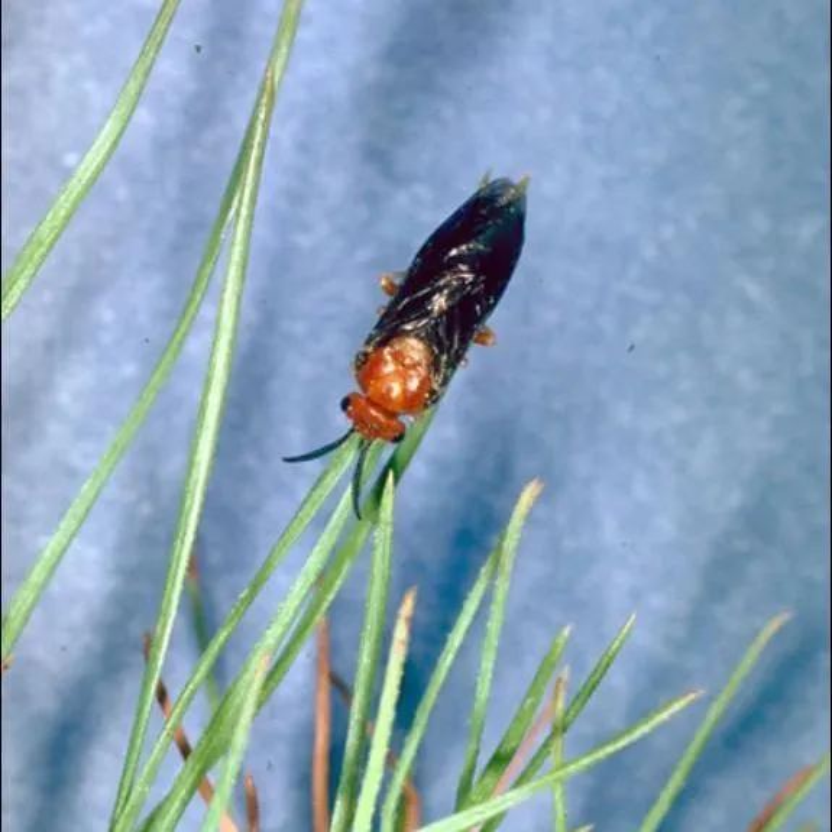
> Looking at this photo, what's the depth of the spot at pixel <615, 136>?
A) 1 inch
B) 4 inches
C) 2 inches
B
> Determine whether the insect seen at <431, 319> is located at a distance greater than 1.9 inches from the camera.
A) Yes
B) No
A
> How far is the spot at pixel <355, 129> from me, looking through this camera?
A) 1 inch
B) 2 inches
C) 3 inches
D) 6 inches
C
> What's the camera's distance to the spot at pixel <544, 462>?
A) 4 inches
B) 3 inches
A
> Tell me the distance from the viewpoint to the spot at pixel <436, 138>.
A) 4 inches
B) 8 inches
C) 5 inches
A
